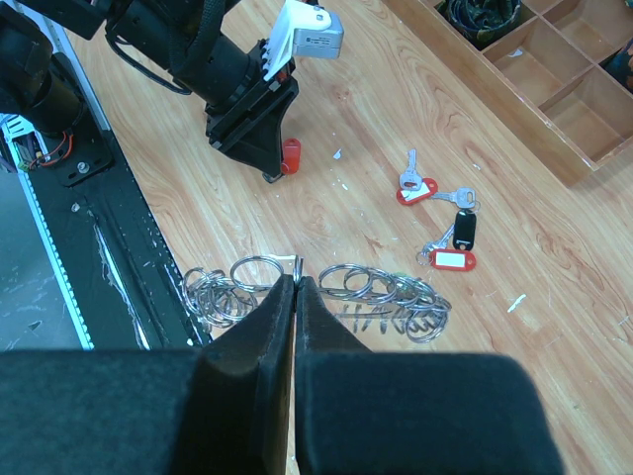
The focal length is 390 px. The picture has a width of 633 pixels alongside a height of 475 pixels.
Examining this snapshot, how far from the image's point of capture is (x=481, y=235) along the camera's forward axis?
0.418m

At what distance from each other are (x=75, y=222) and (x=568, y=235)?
56.3 cm

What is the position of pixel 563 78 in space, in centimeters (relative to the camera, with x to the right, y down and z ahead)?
(29.4, -18.4, 44.8)

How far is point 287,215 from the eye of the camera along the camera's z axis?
0.443 meters

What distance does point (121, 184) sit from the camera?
472 mm

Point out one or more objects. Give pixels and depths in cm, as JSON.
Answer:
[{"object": "keys", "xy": [452, 259], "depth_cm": 40.9}]

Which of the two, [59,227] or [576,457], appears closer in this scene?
[576,457]

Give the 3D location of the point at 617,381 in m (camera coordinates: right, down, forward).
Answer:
(0.294, 0.142, 0.369)

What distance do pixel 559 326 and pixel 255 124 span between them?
36.2 centimetres

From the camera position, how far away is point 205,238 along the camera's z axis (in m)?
0.444

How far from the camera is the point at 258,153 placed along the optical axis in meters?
0.406

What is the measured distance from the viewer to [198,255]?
1.441 feet

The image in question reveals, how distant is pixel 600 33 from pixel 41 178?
2.342 ft

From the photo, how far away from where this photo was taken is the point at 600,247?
15.87 inches

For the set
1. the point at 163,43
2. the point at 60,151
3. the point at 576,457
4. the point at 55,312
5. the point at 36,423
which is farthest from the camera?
the point at 60,151

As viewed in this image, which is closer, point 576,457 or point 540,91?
point 576,457

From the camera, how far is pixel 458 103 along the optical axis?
1.517ft

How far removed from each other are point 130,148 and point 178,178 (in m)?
0.081
